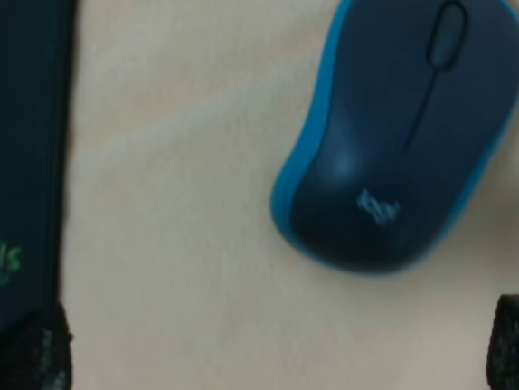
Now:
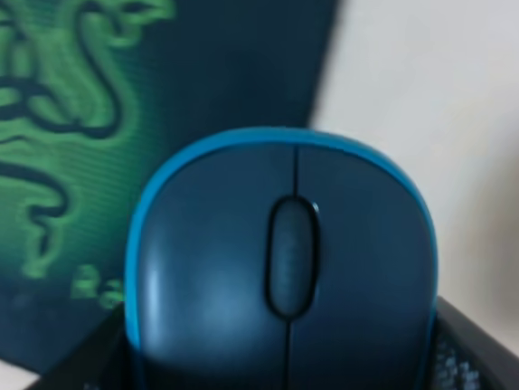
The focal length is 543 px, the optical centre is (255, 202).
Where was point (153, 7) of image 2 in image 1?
out of view
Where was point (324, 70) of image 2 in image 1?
out of view
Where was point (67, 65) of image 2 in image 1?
out of view
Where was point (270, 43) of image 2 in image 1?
out of view
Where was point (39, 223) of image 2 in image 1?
out of view
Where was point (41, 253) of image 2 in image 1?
out of view
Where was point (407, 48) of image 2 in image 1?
out of view
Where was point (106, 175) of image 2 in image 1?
out of view
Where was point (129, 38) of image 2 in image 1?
out of view
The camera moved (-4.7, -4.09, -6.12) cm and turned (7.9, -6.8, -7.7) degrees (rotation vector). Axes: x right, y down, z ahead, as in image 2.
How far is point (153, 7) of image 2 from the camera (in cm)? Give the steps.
Same point in image 1: out of view, so can't triangulate
Depth by eye ≈ 24.8 cm
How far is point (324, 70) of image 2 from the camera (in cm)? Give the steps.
Same point in image 1: out of view, so can't triangulate
Depth by eye ≈ 23.9 cm
